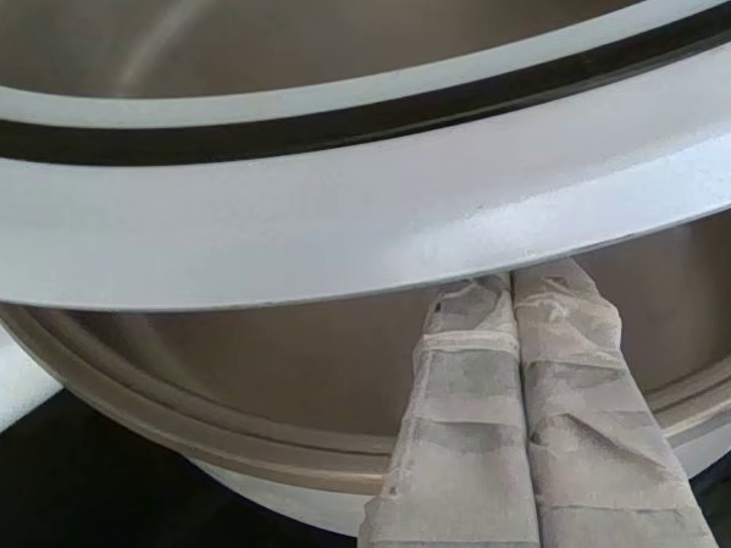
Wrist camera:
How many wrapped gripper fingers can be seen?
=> Two
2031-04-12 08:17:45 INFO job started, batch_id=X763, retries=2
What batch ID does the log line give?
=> The batch ID in the log line is X763.
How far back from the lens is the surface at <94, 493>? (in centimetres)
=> It's roughly 31 cm from the lens.
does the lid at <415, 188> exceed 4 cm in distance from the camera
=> yes
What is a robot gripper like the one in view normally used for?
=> Grasping and moving things
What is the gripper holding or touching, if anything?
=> Its fingertips are at the lower edge of a large, curved, white-rimmed part.
